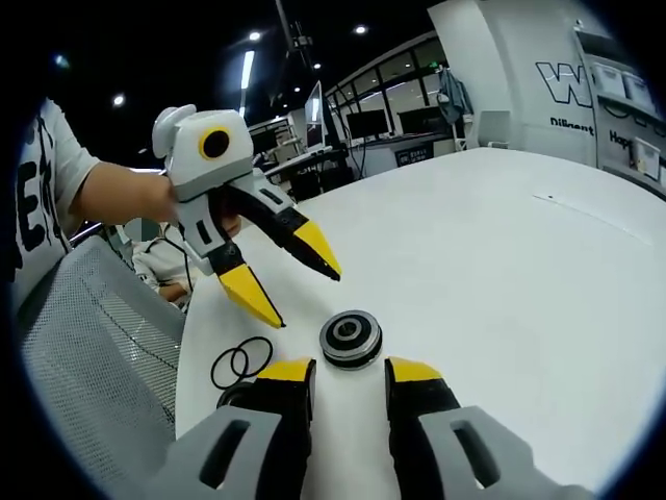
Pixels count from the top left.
Q1. I need to know: is the surface at (410, 193) nearer the camera than the surface at (469, 126) is?
A1. yes

Q2. I need to know: is the surface at (400, 295) nearer the camera than the surface at (283, 286) is?
A2. yes

Q3. I need to know: is the surface at (315, 340) nearer the camera than the surface at (204, 330) is?
A3. yes

Q4. Camera-to-surface at (385, 93) range? Use cm. Roughly is fine.
A4. The camera is 329 centimetres from the surface at (385, 93).

Q5. need distance the surface at (400, 295) to the surface at (469, 126)
Use cm. Roughly is fine.
A5. About 248 centimetres.

Q6. What's the distance between the surface at (385, 93) and the surface at (315, 340)? Use cm. Roughly is fine.
A6. About 451 centimetres apart.

